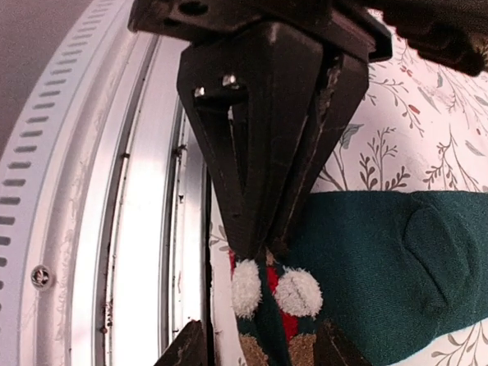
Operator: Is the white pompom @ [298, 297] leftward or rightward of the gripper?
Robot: right
